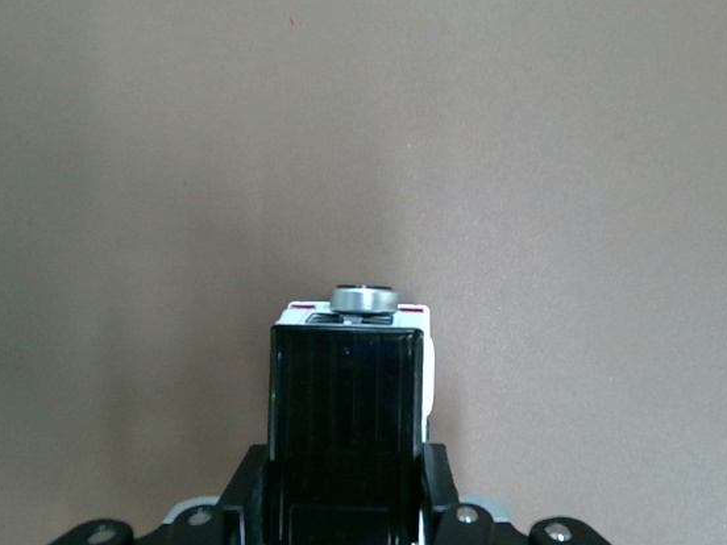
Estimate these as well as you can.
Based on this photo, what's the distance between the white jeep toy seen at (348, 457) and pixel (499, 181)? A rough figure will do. 108 millimeters
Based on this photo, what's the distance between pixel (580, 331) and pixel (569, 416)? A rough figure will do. 30 millimeters
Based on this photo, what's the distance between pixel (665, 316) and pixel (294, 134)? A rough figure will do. 148 millimeters
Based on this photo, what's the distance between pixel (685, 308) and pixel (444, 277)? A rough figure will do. 87 millimeters
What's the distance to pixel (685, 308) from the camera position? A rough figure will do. 177 millimeters
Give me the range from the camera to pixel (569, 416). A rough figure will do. 177 millimeters
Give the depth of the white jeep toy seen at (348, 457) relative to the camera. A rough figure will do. 135 millimeters
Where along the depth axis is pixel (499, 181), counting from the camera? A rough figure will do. 181 millimeters
